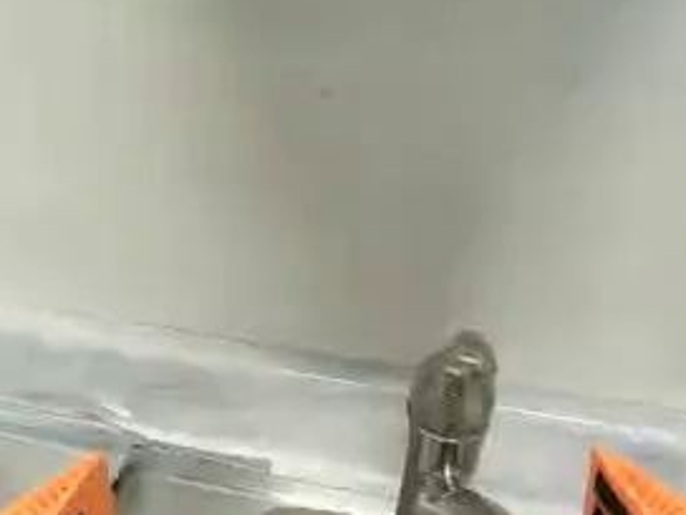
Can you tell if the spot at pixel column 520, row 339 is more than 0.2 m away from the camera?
yes
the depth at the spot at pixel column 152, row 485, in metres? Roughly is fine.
Its depth is about 0.48 m.
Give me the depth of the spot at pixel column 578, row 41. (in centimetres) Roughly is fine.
Looks like 33 cm.
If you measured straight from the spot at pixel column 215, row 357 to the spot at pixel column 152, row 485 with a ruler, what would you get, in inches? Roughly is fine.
Close to 5 in.
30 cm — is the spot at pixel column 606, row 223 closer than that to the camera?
no
